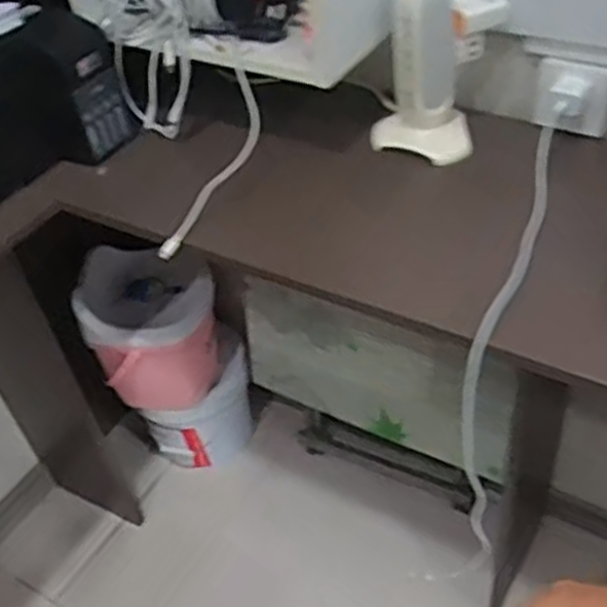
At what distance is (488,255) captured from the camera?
92.4 centimetres

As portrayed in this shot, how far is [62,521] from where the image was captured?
1613 mm

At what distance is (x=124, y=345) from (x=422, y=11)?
780mm

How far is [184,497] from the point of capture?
1.602 metres

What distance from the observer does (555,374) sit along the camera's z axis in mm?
721

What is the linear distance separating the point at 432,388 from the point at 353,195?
0.502m

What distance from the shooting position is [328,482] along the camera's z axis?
158.1 cm

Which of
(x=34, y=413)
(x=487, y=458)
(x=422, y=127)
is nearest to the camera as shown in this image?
(x=422, y=127)

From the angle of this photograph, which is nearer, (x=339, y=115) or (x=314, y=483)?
(x=339, y=115)

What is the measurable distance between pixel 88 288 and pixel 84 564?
55.9cm

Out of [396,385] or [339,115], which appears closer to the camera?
[339,115]

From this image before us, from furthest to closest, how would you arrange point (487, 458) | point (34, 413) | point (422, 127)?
1. point (34, 413)
2. point (487, 458)
3. point (422, 127)

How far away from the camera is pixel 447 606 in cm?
138.1

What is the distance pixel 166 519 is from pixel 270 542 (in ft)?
0.734

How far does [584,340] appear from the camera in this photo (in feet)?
2.320

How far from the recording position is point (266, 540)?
151.6cm

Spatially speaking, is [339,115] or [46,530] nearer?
[339,115]

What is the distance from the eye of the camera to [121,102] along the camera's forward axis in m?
1.044

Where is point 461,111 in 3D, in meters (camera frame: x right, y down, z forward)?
(0.201, -0.244, 0.984)

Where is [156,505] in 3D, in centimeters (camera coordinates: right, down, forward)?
(-29.7, 41.0, 160.8)

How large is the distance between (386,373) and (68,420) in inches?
24.10

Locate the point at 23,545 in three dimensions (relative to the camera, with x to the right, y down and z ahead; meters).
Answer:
(-0.555, 0.481, 1.586)

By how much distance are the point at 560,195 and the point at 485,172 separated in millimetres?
198
